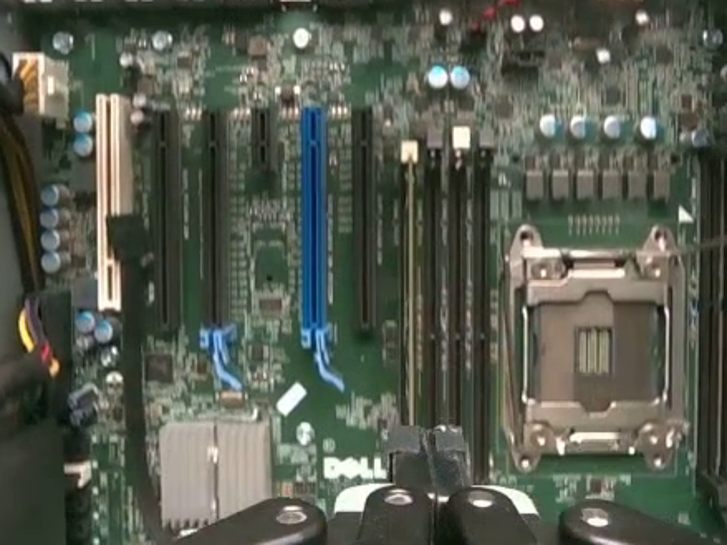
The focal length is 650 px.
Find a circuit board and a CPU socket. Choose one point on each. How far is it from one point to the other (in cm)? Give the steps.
Circuit board: pixel (593, 103), depth ≈ 27.2 cm
CPU socket: pixel (593, 328), depth ≈ 27.1 cm
Gap in the image plane ≈ 9.4 cm
Depth gap = 27.2 - 27.1 = 0.1 cm
Distance = sqrt(gap in the image plane^2 + depth gap^2) = sqrt(9.4^2 + 0.1^2) = 9.4 cm
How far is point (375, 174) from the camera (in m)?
0.270
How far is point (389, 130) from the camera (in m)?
0.273
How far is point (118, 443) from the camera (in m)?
0.278
